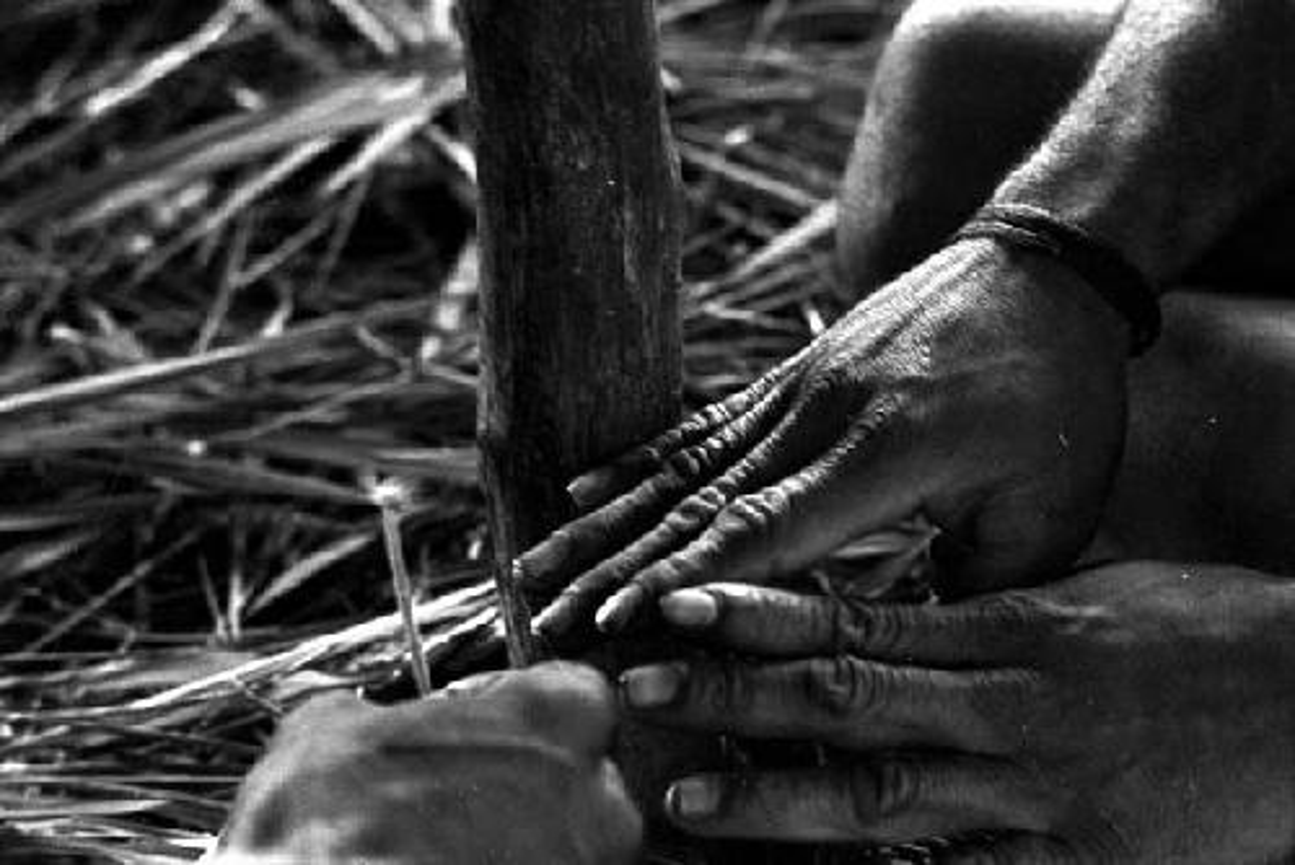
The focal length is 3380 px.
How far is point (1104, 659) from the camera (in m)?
0.963
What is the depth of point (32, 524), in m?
1.321
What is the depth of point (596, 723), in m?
0.905
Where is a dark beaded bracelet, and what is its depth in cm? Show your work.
Pixel: (1078, 260)
Edge pixels: (985, 205), (1159, 314)
Size in pixels = √((1159 - 985)² + (314 - 205)²) = 205 px
True size ≈ 6.2 cm
Depth = focal length × true size / size in pixels = 3380 × 6.2 / 205 = 102.2 cm
